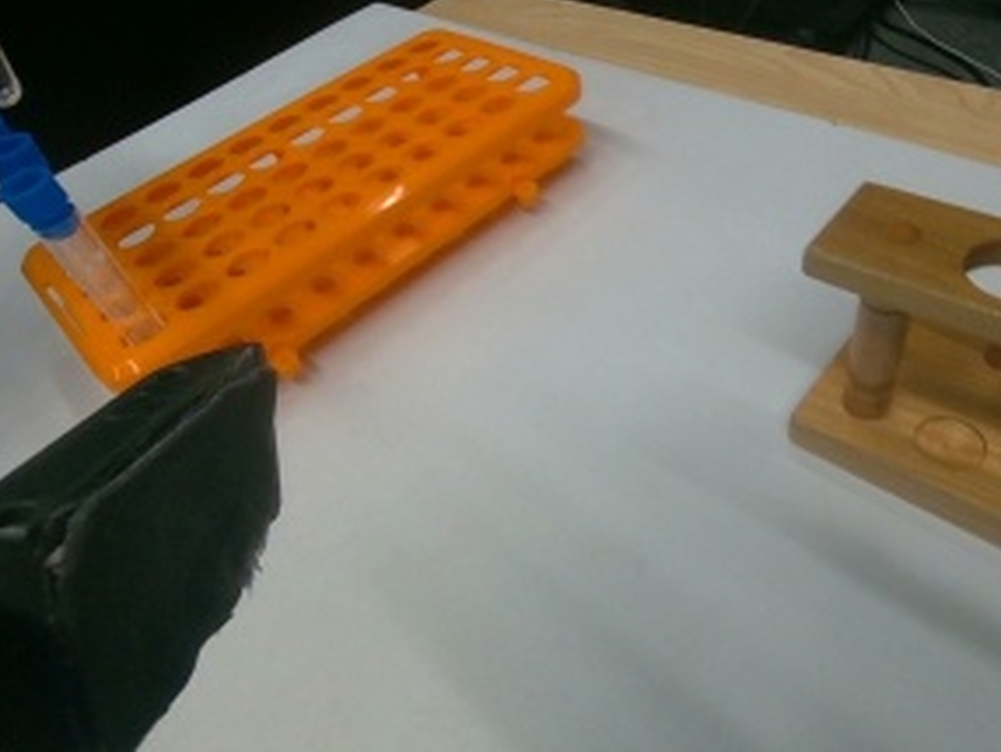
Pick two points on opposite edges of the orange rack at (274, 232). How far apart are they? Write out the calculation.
True span ≈ 23.6 cm
Edges: (82, 355), (574, 81)
Apparent span = √((574 - 82)² + (355 - 81)²) = 563 px
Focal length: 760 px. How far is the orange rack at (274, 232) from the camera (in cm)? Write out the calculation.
Depth = focal length × true span / apparent span = 760 × 23.6 / 563 = 31.9 cm
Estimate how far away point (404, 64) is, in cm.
40.7
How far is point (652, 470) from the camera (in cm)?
25.7
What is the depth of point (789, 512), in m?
0.238
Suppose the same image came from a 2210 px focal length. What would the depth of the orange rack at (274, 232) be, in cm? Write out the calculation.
Depth = focal length × true span / apparent span = 2210 × 23.6 / 563 = 92.6 cm
